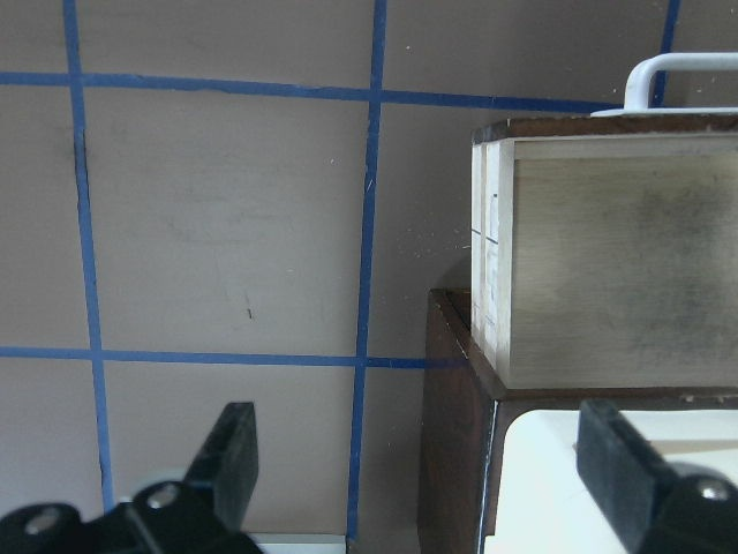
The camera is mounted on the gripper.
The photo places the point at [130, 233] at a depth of 0.46 m.
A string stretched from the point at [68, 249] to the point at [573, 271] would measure 0.41 m.
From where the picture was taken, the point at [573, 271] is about 0.36 m away.
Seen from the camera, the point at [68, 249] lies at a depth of 0.46 m.
